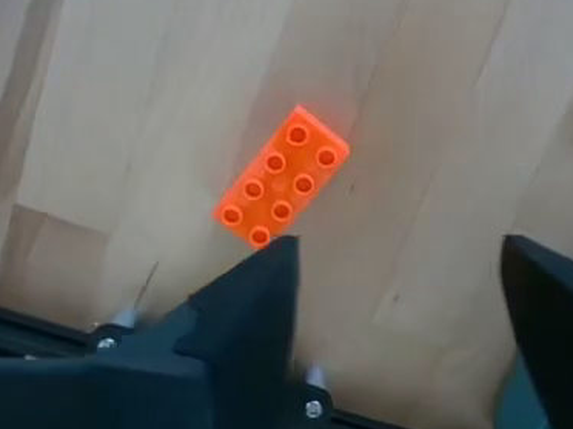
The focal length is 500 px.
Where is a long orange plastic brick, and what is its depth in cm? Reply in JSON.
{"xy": [285, 176], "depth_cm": 22.9}
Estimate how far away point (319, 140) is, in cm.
22.5
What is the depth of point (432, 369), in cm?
28.5
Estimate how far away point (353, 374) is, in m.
0.28
